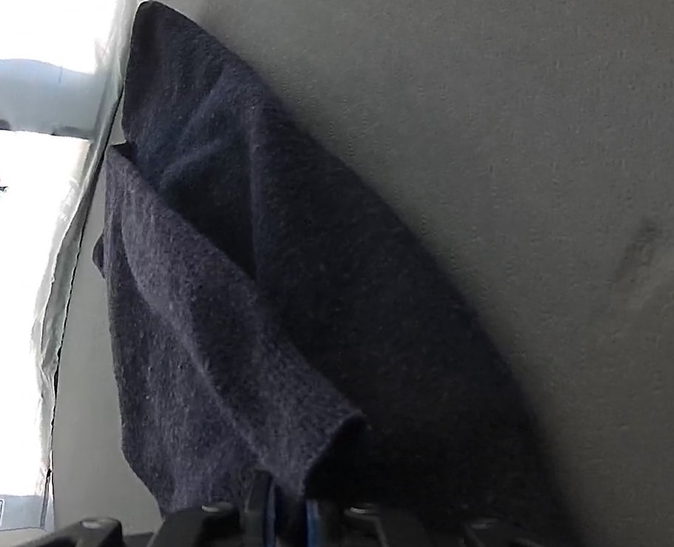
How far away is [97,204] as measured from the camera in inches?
24.91

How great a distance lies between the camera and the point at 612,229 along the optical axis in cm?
13.5

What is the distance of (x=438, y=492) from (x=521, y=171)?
97mm

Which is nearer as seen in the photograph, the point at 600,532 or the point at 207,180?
the point at 600,532

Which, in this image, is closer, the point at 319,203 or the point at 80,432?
the point at 319,203

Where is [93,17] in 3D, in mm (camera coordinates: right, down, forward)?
(-274, -310, 551)

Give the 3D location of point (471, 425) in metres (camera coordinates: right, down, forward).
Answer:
(0.034, 0.037, 0.129)

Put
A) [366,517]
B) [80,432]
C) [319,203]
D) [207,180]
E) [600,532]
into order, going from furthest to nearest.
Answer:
[80,432] → [207,180] → [319,203] → [600,532] → [366,517]

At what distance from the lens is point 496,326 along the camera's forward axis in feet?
0.506

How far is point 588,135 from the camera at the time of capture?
0.142 m

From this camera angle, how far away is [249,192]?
0.716ft

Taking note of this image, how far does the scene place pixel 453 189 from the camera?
0.183 meters

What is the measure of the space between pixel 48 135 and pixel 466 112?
1.976ft

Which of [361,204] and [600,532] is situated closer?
[600,532]

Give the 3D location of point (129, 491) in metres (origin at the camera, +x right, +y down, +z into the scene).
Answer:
(-0.191, 0.199, 0.455)

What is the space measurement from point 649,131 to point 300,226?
0.361 feet

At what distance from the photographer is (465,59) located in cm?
18.3

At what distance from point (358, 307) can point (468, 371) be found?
0.122ft

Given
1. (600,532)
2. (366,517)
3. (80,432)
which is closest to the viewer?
(366,517)

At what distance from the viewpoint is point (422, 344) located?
142 mm

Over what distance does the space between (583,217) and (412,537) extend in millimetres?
101

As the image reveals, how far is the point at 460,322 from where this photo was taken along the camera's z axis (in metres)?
0.148

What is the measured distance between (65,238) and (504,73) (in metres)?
0.682
